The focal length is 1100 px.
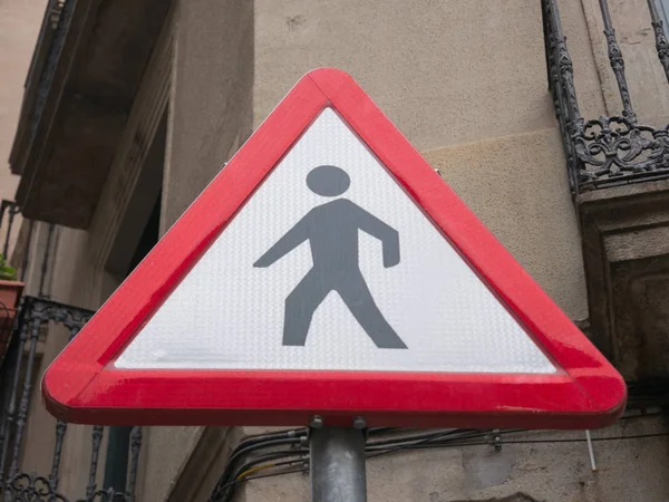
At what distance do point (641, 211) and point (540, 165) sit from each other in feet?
2.52

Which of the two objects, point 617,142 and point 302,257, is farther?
point 617,142

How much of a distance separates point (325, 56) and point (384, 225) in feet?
7.90

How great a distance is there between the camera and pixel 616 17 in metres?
4.49

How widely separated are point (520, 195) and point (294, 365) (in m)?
2.06

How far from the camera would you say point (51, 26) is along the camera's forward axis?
8469mm

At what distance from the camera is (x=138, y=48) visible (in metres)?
7.82

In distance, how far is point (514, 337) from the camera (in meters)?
2.25

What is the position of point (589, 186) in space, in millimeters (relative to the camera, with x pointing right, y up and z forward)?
(792, 199, 3430)

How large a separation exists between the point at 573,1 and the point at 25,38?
481 inches

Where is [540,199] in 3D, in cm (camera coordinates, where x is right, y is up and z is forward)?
(74, 19, 398)

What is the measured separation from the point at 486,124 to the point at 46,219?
5955 millimetres

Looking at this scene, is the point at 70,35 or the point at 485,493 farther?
the point at 70,35

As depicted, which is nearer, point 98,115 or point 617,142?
point 617,142

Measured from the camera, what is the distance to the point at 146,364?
2.20 m

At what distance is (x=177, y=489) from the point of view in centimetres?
466

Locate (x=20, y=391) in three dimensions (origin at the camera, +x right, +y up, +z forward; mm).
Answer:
(-1869, -833, 6570)

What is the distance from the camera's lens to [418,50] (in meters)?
4.59

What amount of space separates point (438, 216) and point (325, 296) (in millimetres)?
329

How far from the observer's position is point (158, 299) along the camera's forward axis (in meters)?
2.30

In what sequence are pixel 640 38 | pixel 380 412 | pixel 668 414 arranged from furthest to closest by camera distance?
pixel 640 38 > pixel 668 414 > pixel 380 412

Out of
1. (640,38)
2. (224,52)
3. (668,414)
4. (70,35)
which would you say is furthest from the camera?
(70,35)

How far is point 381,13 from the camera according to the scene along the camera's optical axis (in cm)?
477
